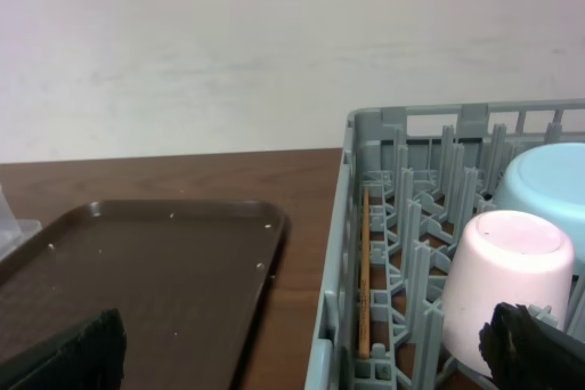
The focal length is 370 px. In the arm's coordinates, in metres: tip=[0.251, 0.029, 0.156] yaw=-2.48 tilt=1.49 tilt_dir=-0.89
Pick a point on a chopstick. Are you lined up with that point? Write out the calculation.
Chopstick: at (365, 268)
Where the gripper would land, going straight down: below the image
Offset right in the image ≈ 0.039 m
Offset up in the image ≈ 0.195 m
Image right, in the arm's axes = (cos(yaw), sin(yaw)) = (cos(-2.48), sin(-2.48)) = (-0.789, -0.614)
Image up, in the arm's axes = (-sin(yaw), cos(yaw)) = (0.614, -0.789)
Move = offset right · image right + offset up · image up = 0.039 · (-0.789, -0.614) + 0.195 · (0.614, -0.789) = (0.089, -0.178) m
New position = tip + move = (0.251, 0.029) + (0.089, -0.178) = (0.340, -0.149) m
Distance to move = √(0.089² + (-0.178)²) = 0.199 m
Lined up (within 0.02 m)? 0.199 ≥ 0.02, so no
